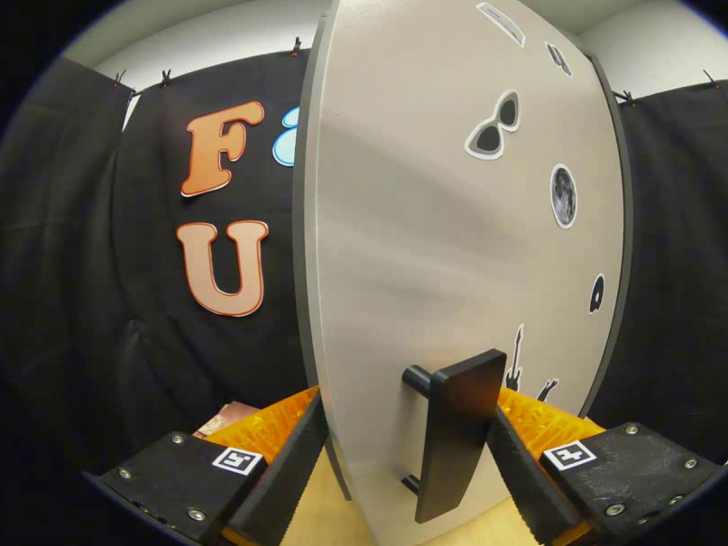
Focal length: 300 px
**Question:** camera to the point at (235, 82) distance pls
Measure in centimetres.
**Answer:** 69.0

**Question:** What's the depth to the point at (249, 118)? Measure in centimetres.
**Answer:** 69.3

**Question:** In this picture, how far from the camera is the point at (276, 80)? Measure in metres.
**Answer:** 0.682

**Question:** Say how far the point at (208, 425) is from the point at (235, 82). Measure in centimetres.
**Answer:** 110.9

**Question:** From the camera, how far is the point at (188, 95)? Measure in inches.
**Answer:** 27.6

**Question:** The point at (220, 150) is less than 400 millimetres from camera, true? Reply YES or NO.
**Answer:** NO

